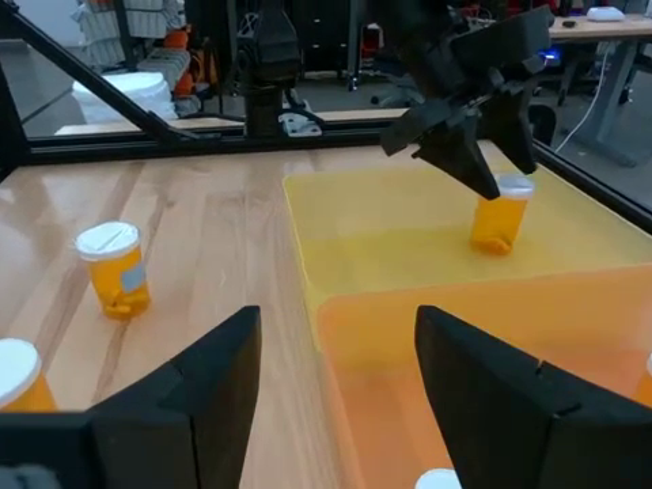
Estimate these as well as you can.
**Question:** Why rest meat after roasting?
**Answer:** To keep it juicy

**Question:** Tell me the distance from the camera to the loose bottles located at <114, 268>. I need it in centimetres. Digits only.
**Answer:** 31.2

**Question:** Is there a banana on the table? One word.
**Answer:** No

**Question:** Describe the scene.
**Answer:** A robot workspace has a wooden table with orange pill bottles and yellow and orange bins. A black robot arm holds its gripper at a bottle in the yellow bin, while the camera's own dark gripper fingers show in the foreground. Behind the table is a cluttered room with furniture and equipment.

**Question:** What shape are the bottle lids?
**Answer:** The bottle lids are round and flat.

